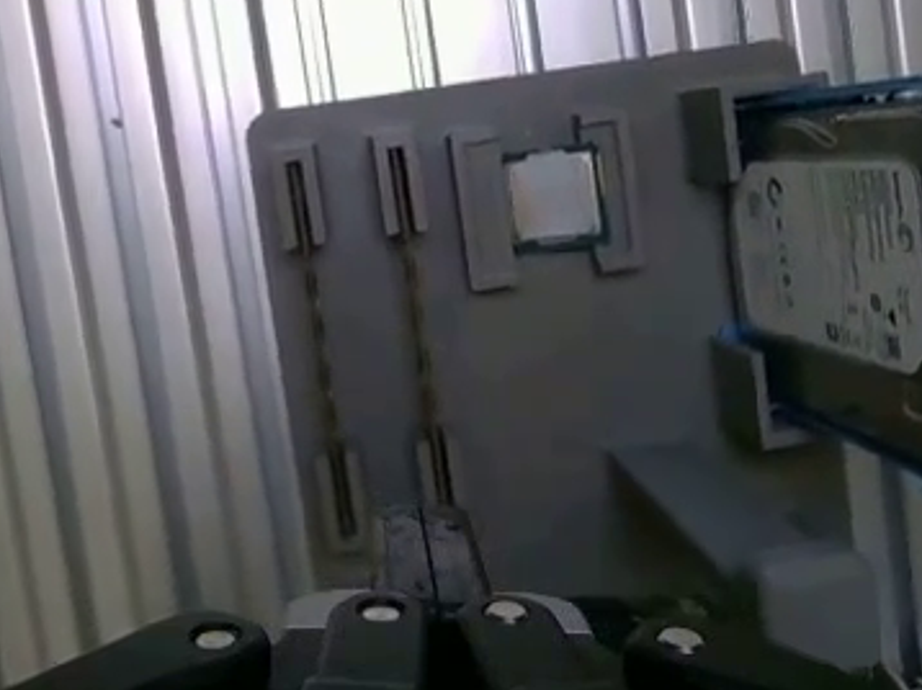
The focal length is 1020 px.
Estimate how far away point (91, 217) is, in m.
0.379
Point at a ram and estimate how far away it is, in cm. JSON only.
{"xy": [418, 341], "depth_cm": 37.5}
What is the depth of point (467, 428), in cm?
38.0
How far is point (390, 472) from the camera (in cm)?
38.0
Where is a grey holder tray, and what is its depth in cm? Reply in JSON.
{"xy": [603, 392], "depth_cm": 38.1}
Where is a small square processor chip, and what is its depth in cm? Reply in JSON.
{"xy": [557, 199], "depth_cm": 36.9}
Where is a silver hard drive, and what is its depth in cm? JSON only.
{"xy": [887, 305], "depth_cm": 28.0}
